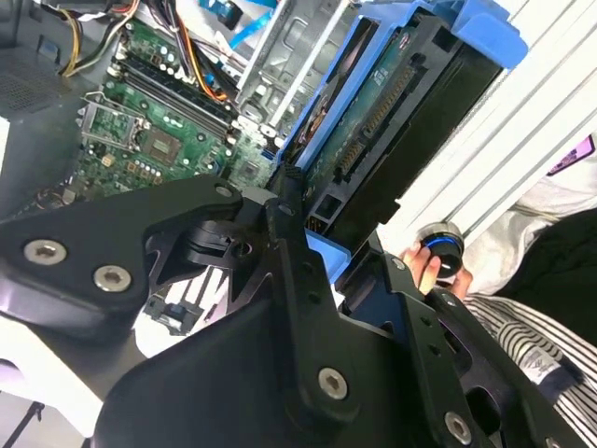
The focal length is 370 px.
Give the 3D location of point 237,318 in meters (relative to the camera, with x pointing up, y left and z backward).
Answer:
(-0.020, 0.012, -0.077)

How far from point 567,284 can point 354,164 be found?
32.18 inches

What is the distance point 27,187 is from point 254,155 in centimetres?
25.5

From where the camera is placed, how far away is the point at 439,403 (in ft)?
0.228

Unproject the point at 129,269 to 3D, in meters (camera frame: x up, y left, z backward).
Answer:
(-0.009, 0.031, -0.069)

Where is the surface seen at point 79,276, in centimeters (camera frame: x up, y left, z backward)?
(-0.9, 3.7, -6.3)

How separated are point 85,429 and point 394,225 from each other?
50.3 cm

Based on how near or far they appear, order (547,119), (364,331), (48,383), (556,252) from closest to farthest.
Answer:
(48,383), (364,331), (547,119), (556,252)

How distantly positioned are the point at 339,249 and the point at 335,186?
21 millimetres

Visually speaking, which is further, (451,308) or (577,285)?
(577,285)

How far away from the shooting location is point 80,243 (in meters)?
0.069

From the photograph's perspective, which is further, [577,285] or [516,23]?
[577,285]

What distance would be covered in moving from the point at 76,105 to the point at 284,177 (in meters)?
0.379

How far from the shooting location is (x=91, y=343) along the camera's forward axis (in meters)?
0.064

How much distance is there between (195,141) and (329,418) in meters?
0.447

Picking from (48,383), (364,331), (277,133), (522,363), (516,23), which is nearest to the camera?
(48,383)

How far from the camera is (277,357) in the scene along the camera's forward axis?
0.229 feet

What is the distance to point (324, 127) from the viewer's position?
142 mm

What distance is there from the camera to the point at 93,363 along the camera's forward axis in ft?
0.201

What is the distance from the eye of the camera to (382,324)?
0.102 m

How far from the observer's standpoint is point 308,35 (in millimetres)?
274

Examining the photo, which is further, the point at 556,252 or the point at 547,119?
the point at 556,252

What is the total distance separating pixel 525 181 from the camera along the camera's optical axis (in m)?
0.486
